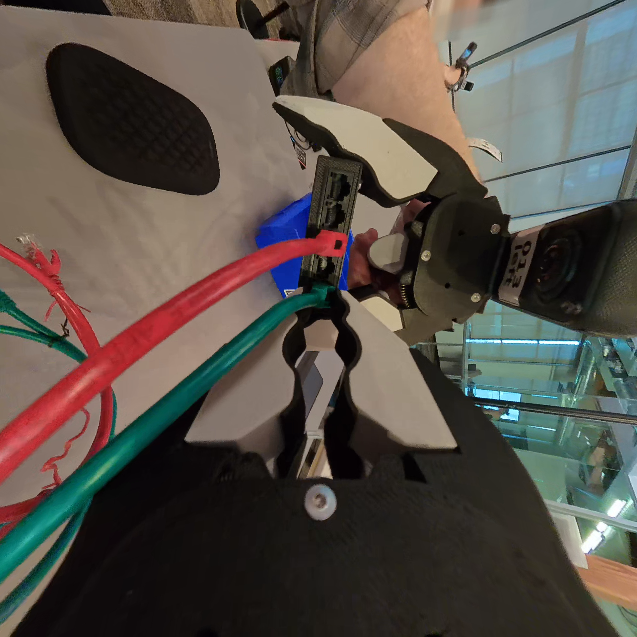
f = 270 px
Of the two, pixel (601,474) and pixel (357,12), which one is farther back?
pixel (601,474)

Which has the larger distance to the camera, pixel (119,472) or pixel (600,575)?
pixel (600,575)

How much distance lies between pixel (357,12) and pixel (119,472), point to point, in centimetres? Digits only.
28.9

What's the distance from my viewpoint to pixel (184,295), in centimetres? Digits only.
6.1

